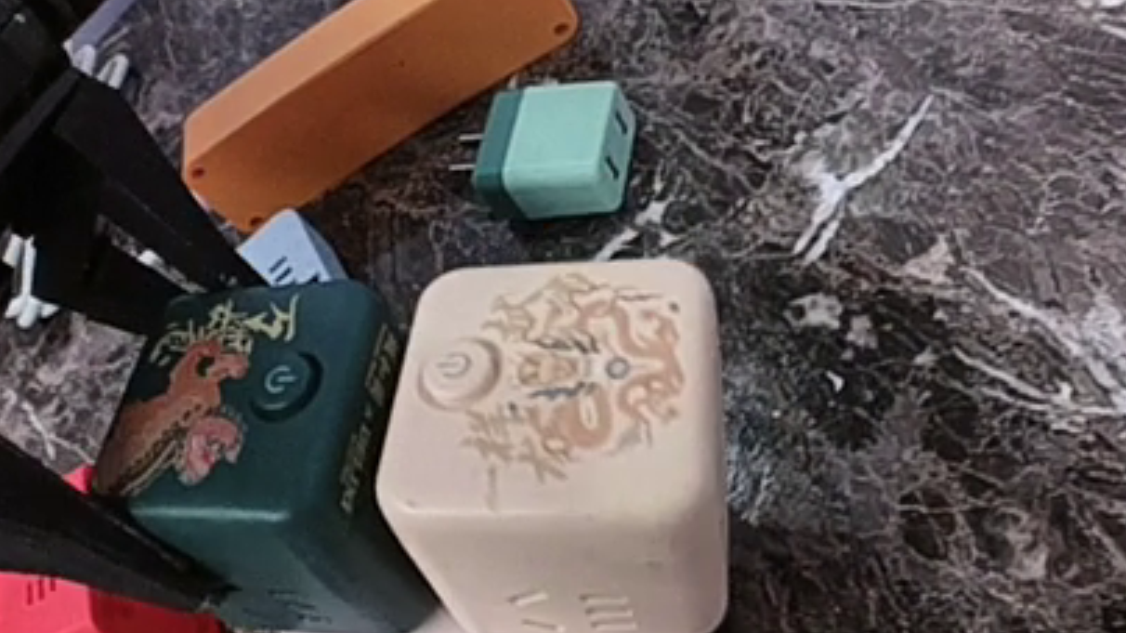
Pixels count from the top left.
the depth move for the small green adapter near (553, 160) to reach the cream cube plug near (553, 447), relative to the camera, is closer
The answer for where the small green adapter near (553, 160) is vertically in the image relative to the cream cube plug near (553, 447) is up.
